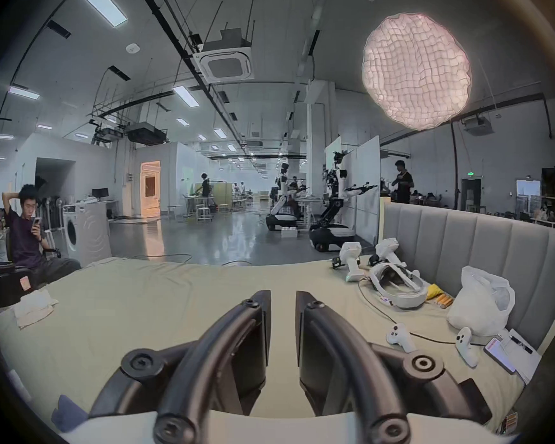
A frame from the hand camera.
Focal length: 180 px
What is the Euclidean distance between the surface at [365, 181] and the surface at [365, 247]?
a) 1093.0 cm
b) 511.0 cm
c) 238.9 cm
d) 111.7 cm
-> d
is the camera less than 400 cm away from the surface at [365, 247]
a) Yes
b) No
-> a
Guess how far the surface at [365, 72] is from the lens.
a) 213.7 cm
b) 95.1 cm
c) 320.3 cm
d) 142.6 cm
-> b
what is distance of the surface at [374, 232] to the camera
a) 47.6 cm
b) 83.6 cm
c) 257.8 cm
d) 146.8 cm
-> c
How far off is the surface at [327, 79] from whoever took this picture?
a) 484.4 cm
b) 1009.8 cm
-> a
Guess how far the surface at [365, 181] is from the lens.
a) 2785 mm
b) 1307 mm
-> a
